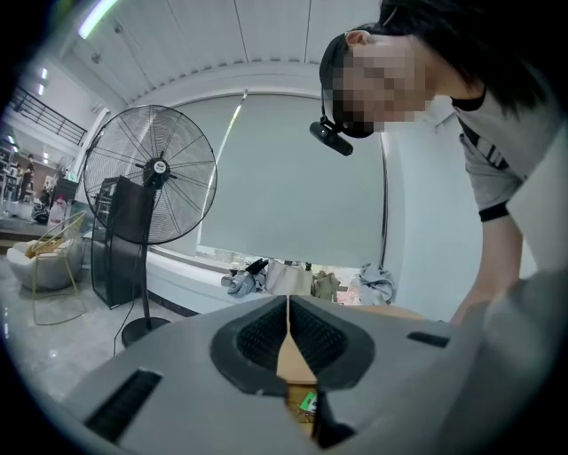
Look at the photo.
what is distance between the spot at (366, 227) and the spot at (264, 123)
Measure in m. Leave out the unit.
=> 1.509
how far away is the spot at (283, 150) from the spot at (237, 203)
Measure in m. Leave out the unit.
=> 0.686
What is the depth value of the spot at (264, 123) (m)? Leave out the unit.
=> 1.226
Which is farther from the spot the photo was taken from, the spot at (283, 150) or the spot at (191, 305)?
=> spot at (283, 150)
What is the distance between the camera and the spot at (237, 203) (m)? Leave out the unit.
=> 1.161
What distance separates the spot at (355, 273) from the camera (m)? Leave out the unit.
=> 1.186
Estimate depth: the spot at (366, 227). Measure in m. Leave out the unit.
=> 1.175
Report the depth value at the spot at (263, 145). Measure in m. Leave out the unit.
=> 1.206
